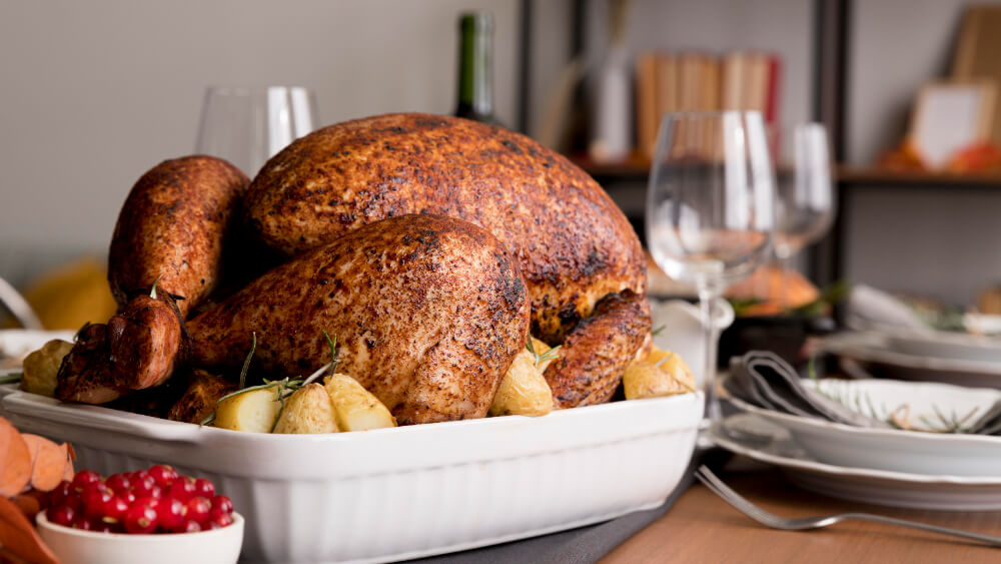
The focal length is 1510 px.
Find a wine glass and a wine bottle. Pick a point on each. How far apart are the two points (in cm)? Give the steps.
Wine glass: pixel (710, 210), depth ~ 108.7 cm
Wine bottle: pixel (475, 68), depth ~ 149.5 cm
Difference in the image plane ~ 23.7 cm
Depth difference = 149.5 - 108.7 = 40.8 cm
Total distance = sqrt(difference in the image plane**2 + depth difference**2) = sqrt(23.7**2 + 40.8**2) = 47.2 cm
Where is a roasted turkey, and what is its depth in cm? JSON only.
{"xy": [377, 266], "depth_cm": 78.9}
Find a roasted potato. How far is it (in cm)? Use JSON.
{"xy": [658, 376], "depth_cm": 86.4}
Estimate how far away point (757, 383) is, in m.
0.986
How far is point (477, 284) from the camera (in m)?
0.796
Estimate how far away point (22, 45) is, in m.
1.748
